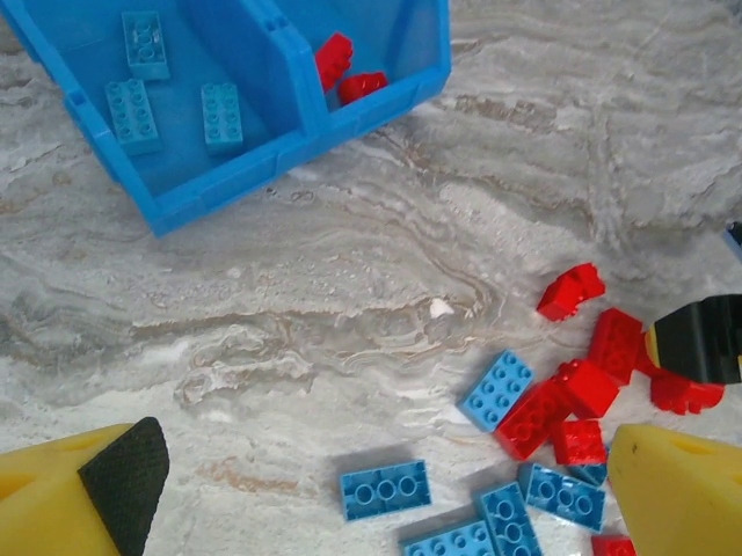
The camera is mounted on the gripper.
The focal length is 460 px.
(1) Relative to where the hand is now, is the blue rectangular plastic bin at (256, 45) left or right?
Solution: left
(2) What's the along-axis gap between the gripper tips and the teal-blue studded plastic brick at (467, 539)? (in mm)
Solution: 145 millimetres
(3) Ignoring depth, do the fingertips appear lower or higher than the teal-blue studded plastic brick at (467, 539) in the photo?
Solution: higher
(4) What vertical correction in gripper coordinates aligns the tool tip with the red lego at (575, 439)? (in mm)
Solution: down by 186 millimetres
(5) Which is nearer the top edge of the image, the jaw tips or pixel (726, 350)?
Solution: pixel (726, 350)
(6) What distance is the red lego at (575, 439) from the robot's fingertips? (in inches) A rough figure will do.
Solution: 12 inches
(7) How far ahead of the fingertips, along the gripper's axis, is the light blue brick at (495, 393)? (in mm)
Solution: 224 millimetres
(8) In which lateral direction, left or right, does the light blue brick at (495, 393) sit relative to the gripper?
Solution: right
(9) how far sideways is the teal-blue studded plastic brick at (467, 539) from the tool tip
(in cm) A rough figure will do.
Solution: right by 6 centimetres
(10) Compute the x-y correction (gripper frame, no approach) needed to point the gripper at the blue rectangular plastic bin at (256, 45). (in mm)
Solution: left by 100 millimetres, up by 84 millimetres
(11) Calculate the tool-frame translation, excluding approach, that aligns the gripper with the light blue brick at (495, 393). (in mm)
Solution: right by 92 millimetres, down by 170 millimetres
